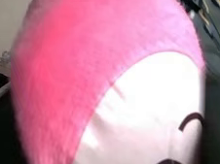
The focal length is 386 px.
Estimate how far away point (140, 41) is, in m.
0.065
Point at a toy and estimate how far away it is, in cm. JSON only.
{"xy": [101, 120], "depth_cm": 5.9}
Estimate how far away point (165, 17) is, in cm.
6.9
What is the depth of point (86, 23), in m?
0.067
